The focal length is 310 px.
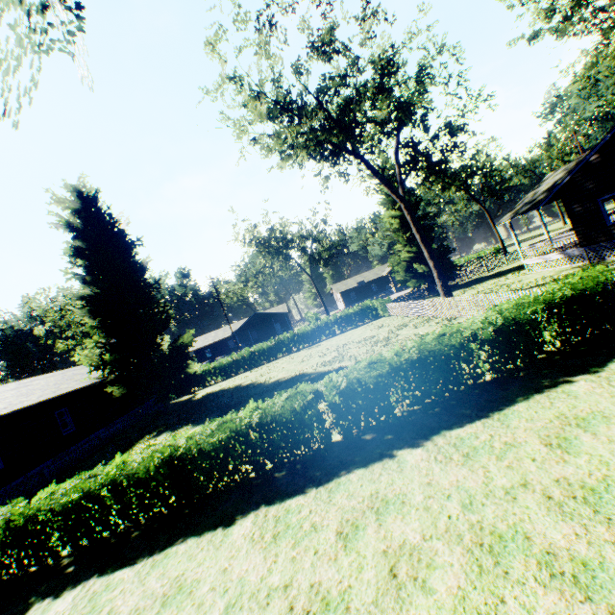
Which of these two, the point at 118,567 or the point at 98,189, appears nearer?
the point at 118,567

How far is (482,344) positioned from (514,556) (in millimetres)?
5415

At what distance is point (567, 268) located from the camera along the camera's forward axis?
20.1 metres

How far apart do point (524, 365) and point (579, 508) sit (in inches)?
187

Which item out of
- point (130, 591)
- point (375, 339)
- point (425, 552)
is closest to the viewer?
point (425, 552)

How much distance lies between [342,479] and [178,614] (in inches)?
143

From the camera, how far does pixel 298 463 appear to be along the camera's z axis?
329 inches

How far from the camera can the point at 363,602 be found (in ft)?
13.2

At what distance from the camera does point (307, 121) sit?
1777cm

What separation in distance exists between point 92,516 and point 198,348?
56.1 metres

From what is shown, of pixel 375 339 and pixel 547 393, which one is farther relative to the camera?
pixel 375 339

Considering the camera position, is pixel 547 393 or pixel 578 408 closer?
pixel 578 408

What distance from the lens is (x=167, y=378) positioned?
23.9 m

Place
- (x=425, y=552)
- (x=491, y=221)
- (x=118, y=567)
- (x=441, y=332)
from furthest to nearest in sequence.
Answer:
(x=491, y=221) > (x=441, y=332) > (x=118, y=567) > (x=425, y=552)

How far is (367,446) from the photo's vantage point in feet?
25.7

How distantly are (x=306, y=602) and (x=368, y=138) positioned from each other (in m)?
30.0

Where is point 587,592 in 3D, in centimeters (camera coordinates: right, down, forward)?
(292, 298, 321)

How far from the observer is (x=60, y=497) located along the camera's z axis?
806 cm

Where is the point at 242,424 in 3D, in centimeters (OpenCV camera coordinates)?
(-170, 305, 804)

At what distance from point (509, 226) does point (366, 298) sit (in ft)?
143

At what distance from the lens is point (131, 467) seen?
26.9 feet

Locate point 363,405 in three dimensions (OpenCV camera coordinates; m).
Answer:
(1.46, 2.56, 7.99)

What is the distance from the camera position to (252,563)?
5.43 meters
